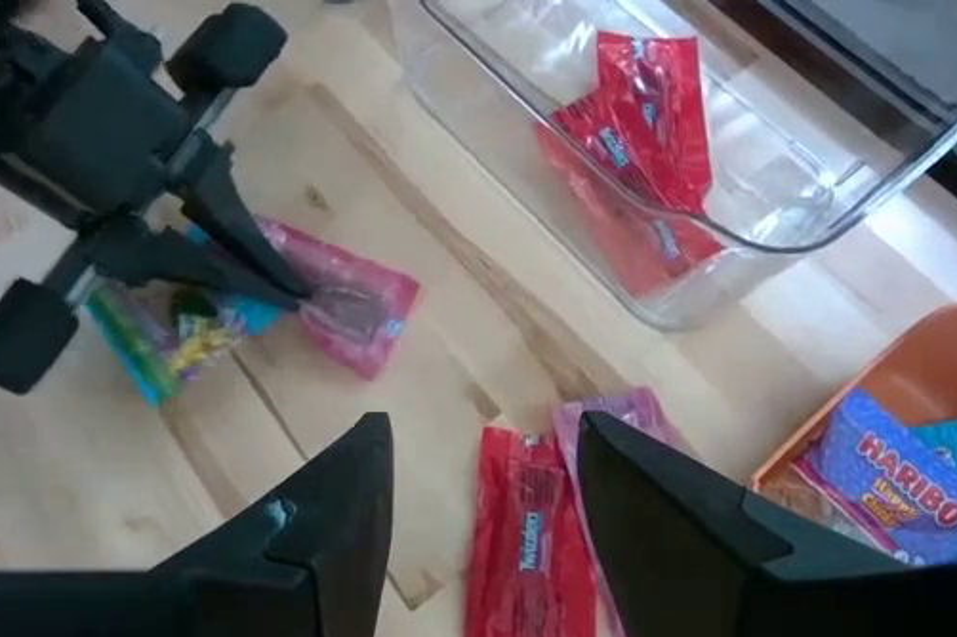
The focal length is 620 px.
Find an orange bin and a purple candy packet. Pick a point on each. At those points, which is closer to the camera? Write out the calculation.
Orange bin: pixel (935, 380), depth ≈ 28.1 cm
Purple candy packet: pixel (906, 494), depth ≈ 25.0 cm
Comparison: 25.0 < 28.1
Closer to the camera: purple candy packet
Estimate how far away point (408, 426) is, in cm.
29.5
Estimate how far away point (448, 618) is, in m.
0.265
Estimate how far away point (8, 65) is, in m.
0.216
